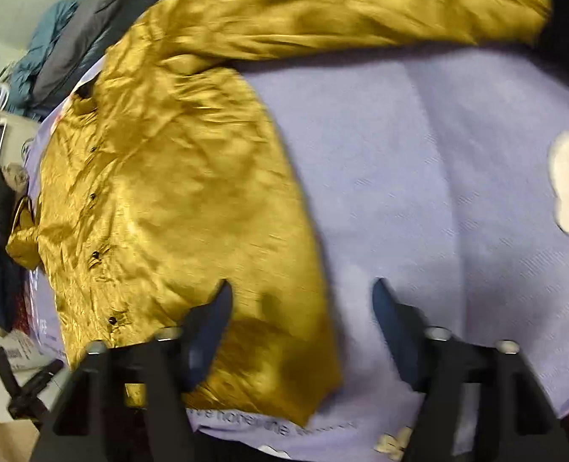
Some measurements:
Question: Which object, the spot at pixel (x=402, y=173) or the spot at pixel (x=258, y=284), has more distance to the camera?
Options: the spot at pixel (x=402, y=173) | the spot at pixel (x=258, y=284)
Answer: the spot at pixel (x=258, y=284)

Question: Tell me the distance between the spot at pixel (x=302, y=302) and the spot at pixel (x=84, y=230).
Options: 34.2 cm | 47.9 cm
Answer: 34.2 cm

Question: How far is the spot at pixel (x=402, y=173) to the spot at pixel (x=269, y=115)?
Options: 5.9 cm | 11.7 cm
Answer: 11.7 cm

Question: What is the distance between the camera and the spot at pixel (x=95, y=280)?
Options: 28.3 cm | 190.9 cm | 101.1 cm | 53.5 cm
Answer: 28.3 cm

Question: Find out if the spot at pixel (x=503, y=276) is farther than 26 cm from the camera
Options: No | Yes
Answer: No

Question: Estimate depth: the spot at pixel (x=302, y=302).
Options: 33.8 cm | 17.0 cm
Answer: 17.0 cm

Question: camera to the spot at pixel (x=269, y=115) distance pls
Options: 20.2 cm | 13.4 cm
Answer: 20.2 cm

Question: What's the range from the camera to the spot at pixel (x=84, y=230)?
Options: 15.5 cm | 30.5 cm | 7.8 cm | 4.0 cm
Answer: 30.5 cm

